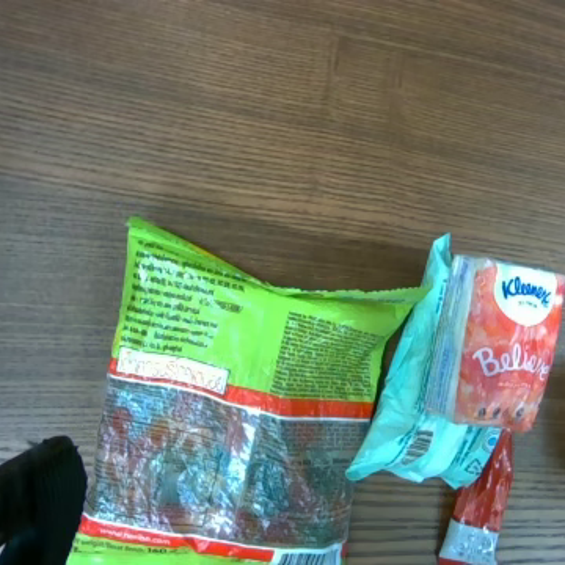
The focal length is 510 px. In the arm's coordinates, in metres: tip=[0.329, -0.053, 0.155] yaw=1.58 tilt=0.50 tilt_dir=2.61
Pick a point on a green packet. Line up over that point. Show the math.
Green packet: pixel (247, 360)
Spot straight below the gripper: (256, 347)
Gap right in the picture ≈ -0.004 m
Gap up in the picture ≈ -0.006 m
Picture right, in the arm's axes = (cos(yaw), sin(yaw)) = (cos(1.58), sin(1.58)) = (-0.009, 1.000)
Picture up, in the arm's axes = (-sin(yaw), cos(yaw)) = (-1.000, -0.009)
Move = gap right × picture right + gap up × picture up = -0.004 × (-0.009, 1.000) + (-0.006) × (-1.000, -0.009) = (0.006, -0.004) m
Target = tip + move = (0.329, -0.053) + (0.006, -0.004) = (0.335, -0.057) m
Distance to move = √(0.006² + (-0.004)²) = 0.007 m
Already lined up (within 0.02 m)? 0.007 < 0.02, so yes
